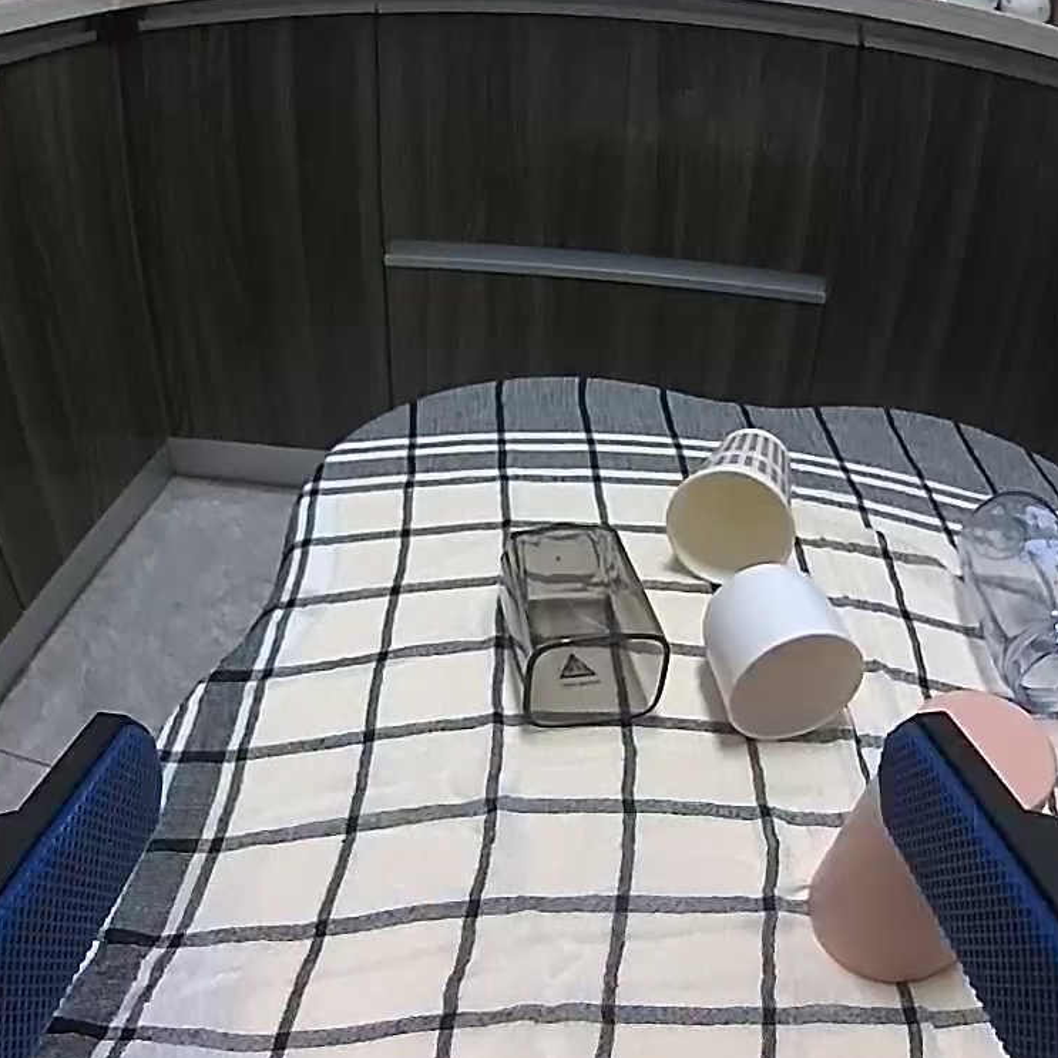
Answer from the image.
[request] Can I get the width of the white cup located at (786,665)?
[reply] About 6.4 centimeters
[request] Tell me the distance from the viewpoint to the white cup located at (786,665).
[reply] About 37.1 centimeters
